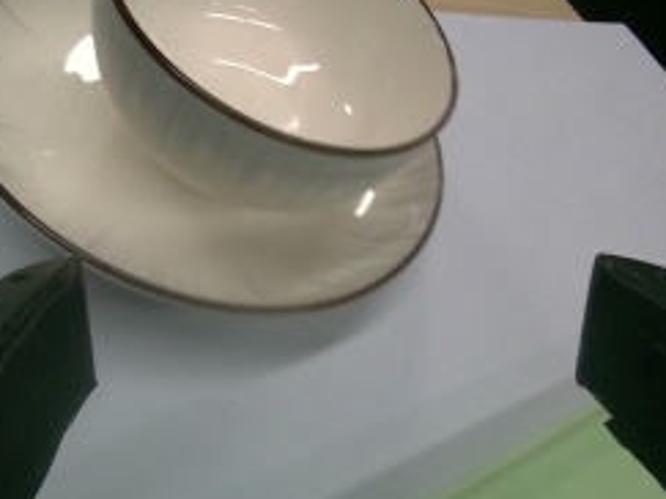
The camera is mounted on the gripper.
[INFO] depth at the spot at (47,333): 7.5 centimeters
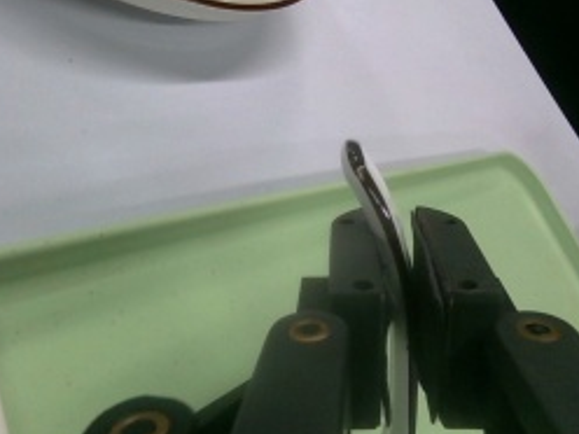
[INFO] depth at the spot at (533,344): 6.3 centimeters
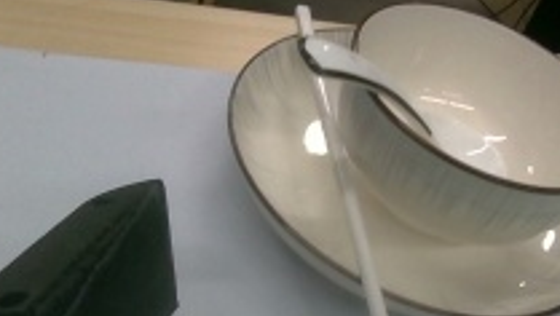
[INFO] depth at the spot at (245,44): 37.8 centimeters
